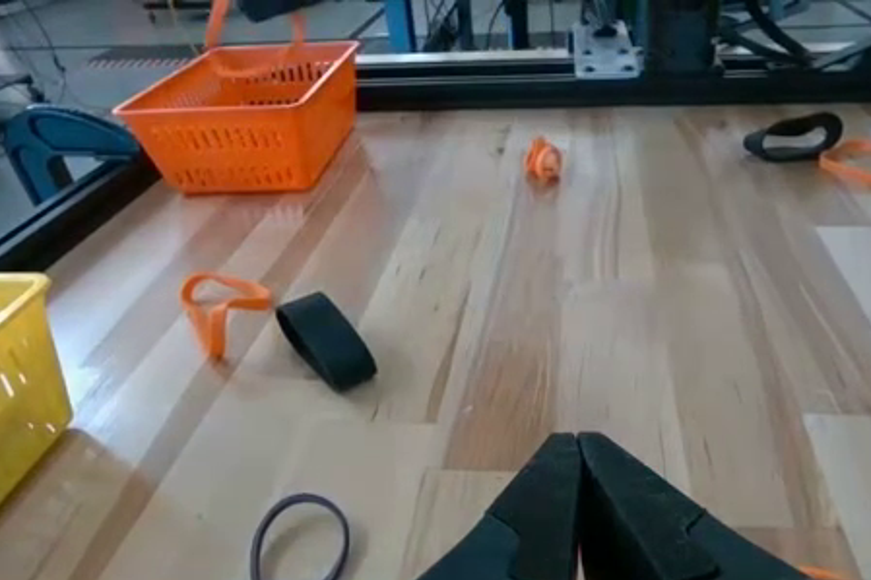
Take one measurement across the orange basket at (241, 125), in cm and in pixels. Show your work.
Physical size ≈ 14.7 cm
Edge pixels: (125, 123), (354, 114)
Size in pixels = √((354 − 125)² + (123 − 114)²) = 229 px
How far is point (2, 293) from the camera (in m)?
0.212
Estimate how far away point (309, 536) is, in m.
0.194
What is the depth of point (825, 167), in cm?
38.8
